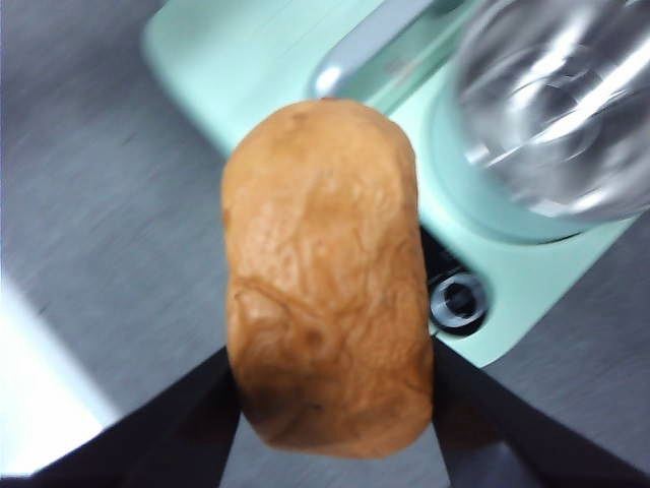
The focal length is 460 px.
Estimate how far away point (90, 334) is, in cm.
38.6
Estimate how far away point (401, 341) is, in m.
0.097
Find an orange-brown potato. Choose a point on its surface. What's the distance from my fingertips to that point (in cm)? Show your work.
Where the fingertips would meet: at (336, 352), depth ≈ 12.3 cm
Orange-brown potato: at (325, 275), depth ≈ 9.5 cm
Forward = object depth - fingertip depth = 9.5 - 12.3 = -2.8 cm
Right of the fingertips ≈ -0.3 cm
Down from the fingertips ≈ -2.3 cm
Straight-line distance = √(forward² + right² + down²) = √((-2.8)² + (-0.3)² + (-2.3)²) = 3.6 cm
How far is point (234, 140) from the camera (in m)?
0.321
